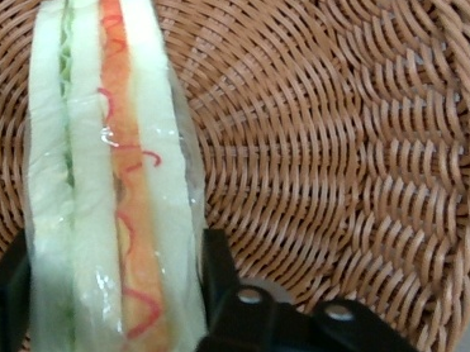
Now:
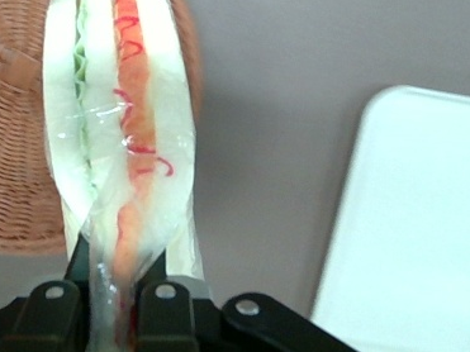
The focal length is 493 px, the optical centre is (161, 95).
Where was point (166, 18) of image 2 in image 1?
moved
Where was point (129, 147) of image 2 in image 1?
moved
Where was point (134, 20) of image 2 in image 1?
moved
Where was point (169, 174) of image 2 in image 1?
moved
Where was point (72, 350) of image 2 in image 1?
on the gripper
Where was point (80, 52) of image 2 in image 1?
moved
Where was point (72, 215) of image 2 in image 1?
moved
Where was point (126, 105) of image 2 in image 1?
moved
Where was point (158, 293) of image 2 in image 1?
on the gripper
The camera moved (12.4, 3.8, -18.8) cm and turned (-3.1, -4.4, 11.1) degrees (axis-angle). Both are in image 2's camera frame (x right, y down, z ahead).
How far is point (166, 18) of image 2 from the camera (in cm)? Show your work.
Match in image 1: it moved, so can't triangulate
Estimated depth: about 18.6 cm
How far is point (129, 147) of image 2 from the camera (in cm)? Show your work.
Match in image 1: it moved, so can't triangulate
Estimated depth: about 15.8 cm
